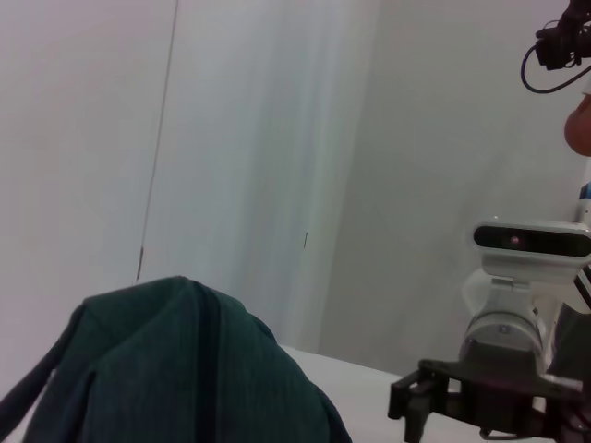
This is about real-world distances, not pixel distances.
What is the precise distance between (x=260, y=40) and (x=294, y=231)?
524mm

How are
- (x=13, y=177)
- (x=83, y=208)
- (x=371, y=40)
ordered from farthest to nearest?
(x=371, y=40) → (x=83, y=208) → (x=13, y=177)

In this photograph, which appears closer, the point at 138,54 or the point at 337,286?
the point at 138,54

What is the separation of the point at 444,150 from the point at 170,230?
113.5cm

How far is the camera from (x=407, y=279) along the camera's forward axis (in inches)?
69.06

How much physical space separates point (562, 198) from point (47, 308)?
5.026ft

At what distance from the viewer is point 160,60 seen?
69.9 centimetres

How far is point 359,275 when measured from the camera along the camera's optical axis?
1.78m

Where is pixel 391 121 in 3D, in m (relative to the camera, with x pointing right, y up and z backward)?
(0.310, 0.316, -1.725)

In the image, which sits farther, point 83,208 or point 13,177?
point 83,208

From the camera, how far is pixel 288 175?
1241mm

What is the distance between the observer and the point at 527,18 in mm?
1639

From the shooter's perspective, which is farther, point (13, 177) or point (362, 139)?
point (362, 139)

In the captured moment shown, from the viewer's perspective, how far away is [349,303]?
1790 mm

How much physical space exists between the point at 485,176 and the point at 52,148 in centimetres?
141.7

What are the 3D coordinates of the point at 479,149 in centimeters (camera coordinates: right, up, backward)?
(57.2, 22.5, -170.4)

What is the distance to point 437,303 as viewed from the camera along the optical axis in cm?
173.9

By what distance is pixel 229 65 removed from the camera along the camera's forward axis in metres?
0.87

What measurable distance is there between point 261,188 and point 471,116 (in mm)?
881

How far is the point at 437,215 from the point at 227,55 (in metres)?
1.06

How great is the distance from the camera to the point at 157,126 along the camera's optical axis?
2.378ft

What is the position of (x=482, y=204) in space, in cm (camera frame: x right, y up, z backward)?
(58.4, 6.1, -171.5)

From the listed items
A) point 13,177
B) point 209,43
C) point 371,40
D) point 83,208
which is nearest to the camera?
point 13,177
